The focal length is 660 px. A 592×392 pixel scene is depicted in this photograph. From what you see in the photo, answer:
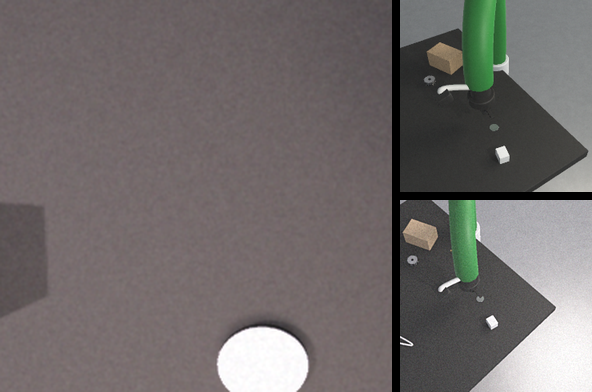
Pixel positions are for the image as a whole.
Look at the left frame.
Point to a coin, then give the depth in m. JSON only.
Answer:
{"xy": [262, 363], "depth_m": 0.188}

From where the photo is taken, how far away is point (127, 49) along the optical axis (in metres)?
0.161

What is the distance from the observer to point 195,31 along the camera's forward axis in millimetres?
157

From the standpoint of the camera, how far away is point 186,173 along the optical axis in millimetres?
171

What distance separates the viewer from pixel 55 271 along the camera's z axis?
0.618ft

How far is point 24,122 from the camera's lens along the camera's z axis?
173 mm

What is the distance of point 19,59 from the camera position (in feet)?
0.547

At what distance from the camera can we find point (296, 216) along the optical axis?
0.171m
